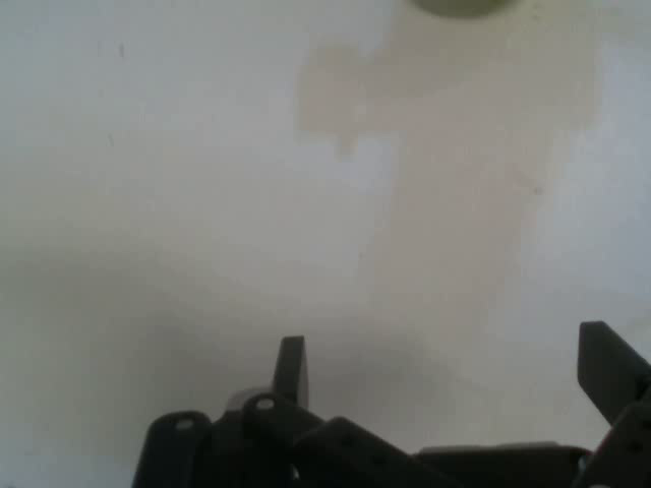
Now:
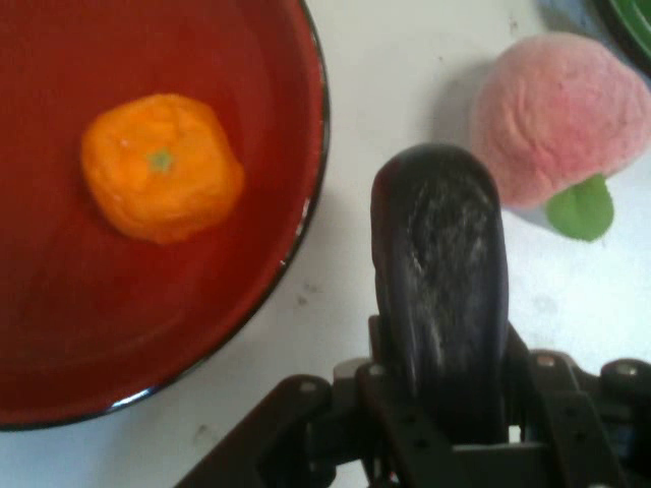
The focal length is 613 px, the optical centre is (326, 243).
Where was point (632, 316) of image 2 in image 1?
out of view
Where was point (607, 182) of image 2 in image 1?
out of view
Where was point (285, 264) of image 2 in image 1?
out of view
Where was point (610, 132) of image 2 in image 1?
out of view
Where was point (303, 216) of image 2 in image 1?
out of view
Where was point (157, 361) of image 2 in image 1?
out of view
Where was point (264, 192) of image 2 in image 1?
out of view
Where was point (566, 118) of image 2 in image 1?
out of view
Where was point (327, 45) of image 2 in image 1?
out of view
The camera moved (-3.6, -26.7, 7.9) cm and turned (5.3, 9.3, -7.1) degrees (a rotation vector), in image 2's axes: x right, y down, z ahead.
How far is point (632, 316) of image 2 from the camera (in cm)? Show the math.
Same point in image 1: out of view, so can't triangulate
Depth by eye ≈ 29.8 cm
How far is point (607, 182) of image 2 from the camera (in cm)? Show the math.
Same point in image 1: out of view, so can't triangulate
Depth by eye ≈ 30.3 cm
